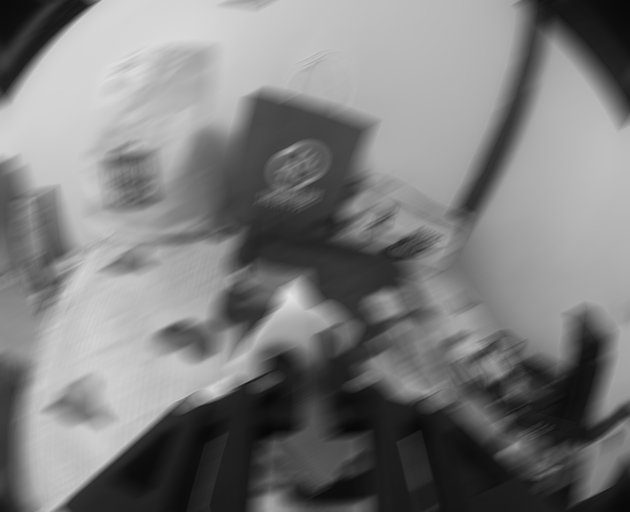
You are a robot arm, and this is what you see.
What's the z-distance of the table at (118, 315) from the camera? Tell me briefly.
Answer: It's 24.7 cm away.
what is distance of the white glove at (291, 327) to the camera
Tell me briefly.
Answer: About 10.9 cm from the camera.
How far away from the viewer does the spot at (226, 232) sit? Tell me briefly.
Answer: Approximately 45.4 cm.
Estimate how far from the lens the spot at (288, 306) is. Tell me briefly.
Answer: Approximately 12.3 cm.
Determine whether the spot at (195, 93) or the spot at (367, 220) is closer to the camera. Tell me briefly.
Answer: Closer: the spot at (195, 93)
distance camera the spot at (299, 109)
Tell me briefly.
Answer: It's 33.2 cm away.
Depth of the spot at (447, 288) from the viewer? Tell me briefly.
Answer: 58.5 cm or so.
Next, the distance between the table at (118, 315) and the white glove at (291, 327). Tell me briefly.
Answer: Around 28.7 cm.
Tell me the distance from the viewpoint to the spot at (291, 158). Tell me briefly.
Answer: Somewhere near 39.0 cm.
